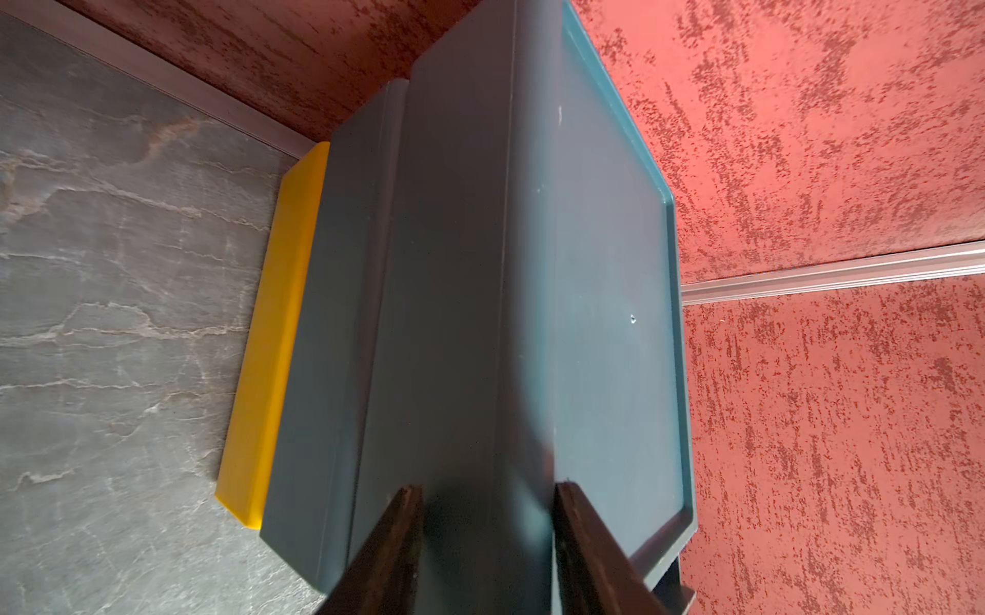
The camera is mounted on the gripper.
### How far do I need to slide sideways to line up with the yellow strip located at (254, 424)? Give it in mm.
Left 125 mm.

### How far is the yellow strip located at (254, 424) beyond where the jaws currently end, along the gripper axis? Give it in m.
0.075 m.

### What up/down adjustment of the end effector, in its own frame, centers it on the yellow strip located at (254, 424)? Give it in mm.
Down 48 mm.

